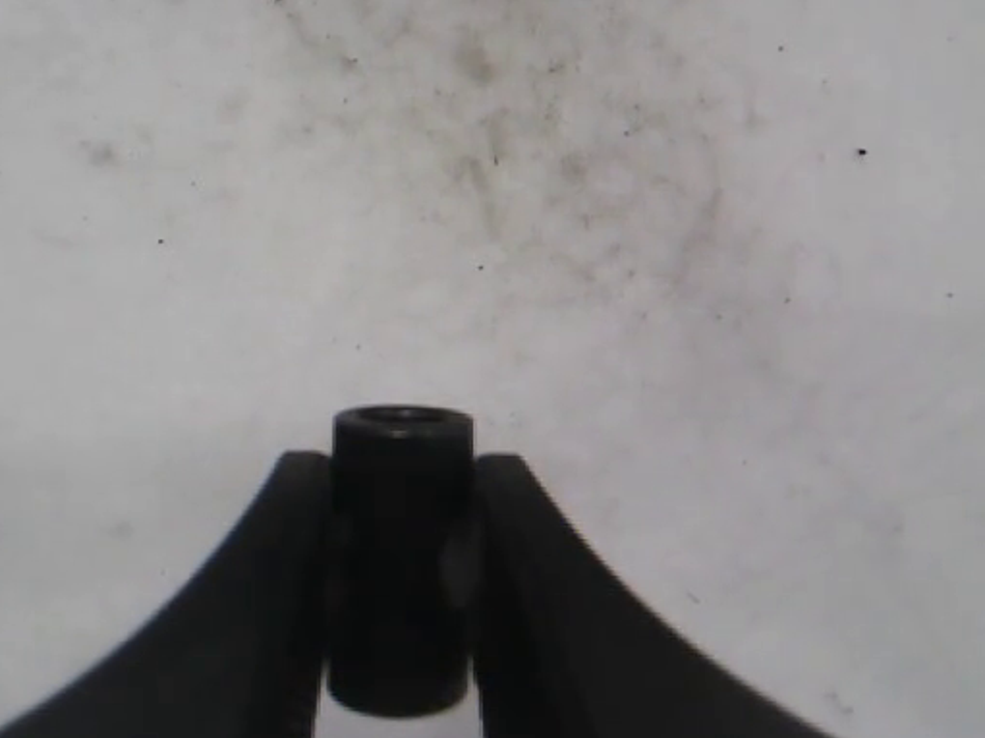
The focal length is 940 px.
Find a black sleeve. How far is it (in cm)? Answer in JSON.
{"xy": [400, 565], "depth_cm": 10.6}
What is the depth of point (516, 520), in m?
0.097
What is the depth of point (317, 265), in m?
0.321
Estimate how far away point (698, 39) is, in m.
0.358
